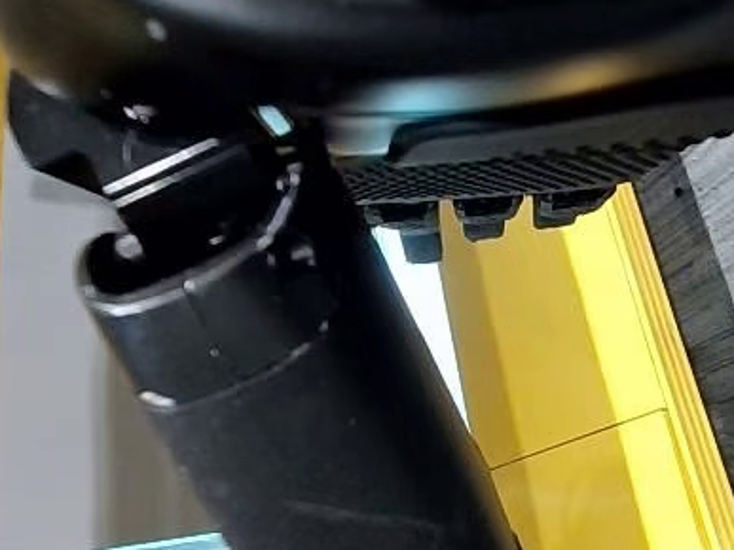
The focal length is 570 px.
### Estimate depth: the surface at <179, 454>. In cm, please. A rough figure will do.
6 cm.

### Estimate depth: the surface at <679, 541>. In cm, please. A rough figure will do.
57 cm.

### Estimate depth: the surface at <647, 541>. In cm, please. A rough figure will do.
61 cm.

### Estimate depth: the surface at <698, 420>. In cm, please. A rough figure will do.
59 cm.

